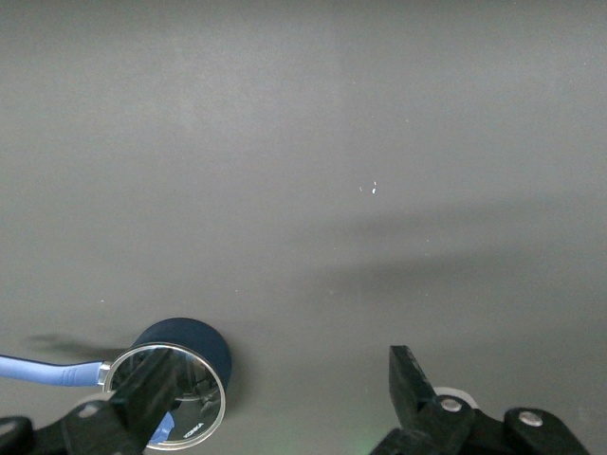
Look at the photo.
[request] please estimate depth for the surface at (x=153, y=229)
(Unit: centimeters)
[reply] Around 54.1cm.
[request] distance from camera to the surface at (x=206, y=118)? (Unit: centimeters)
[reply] It's about 50.1cm away.
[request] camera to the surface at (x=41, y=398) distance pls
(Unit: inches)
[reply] Depth: 24.1in.
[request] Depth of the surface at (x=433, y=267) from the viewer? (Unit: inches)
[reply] It's 21.9in away.
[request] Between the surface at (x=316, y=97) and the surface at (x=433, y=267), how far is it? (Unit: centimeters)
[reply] 30.3cm
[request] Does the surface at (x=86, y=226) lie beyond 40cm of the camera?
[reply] Yes.
